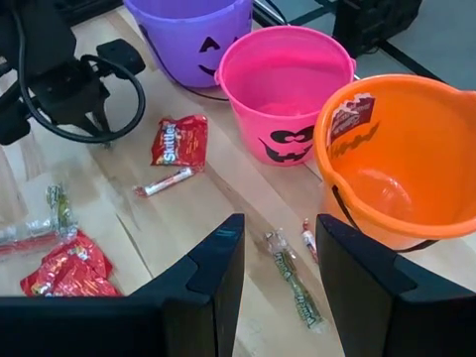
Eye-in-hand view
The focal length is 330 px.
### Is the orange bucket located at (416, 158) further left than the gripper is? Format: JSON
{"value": false}

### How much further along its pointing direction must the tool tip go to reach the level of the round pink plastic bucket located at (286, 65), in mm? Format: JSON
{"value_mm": 354}

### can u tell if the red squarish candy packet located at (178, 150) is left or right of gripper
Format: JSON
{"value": "left"}

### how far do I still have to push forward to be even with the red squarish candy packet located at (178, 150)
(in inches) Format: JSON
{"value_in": 12.8}

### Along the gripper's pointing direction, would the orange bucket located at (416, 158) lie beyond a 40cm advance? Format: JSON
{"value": false}

